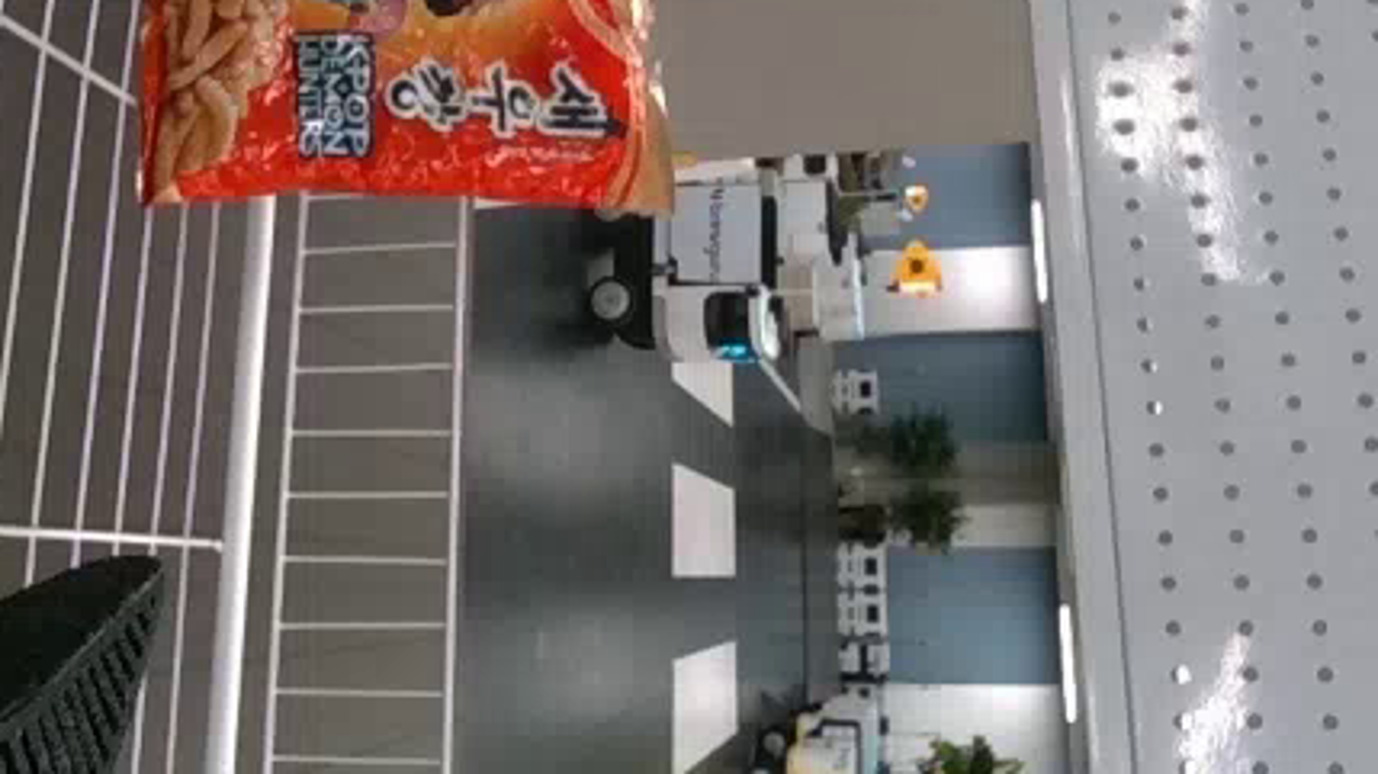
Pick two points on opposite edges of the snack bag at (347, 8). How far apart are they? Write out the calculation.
Actual size: about 20.4 cm
Edges: (146, 4), (650, 14)
Apparent size = sqrt((650 - 146)^2 + (14 - 4)^2) = 504 px
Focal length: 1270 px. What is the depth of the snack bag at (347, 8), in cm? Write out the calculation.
Depth = focal length * actual size / apparent size = 1270 * 20.4 / 504 = 51.4 cm
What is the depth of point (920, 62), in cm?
193.7
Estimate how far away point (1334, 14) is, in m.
0.499
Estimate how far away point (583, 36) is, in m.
0.527
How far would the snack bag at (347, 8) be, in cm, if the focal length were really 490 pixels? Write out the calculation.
Depth = focal length * actual size / apparent size = 490 * 20.4 / 504 = 19.8 cm
